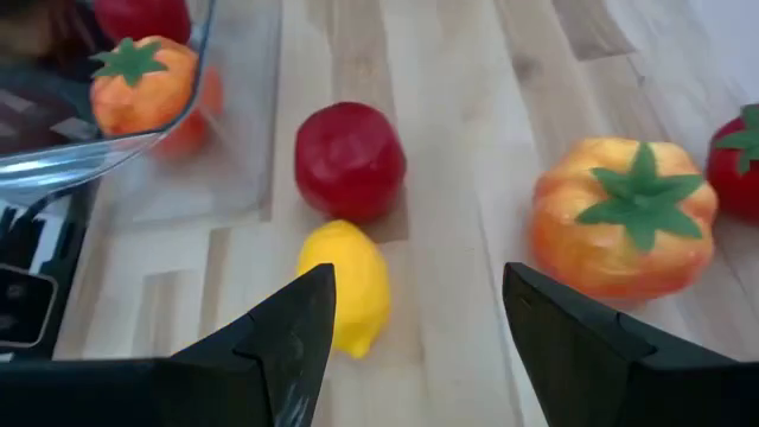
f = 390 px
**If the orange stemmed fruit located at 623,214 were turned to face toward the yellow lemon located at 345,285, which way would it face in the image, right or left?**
Left

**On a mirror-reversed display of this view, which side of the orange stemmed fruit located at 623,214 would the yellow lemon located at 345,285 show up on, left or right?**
Right

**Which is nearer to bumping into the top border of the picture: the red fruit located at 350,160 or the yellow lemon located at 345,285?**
The red fruit

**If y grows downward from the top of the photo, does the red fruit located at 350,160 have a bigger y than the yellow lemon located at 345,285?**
No

